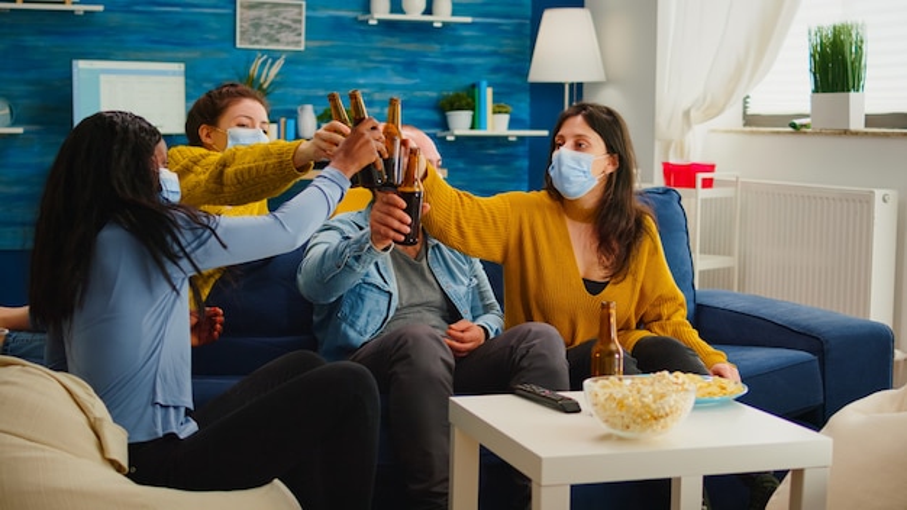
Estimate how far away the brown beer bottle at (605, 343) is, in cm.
232.8
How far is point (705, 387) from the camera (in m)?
2.330
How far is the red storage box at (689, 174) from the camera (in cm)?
505.9
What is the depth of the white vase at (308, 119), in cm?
556.6
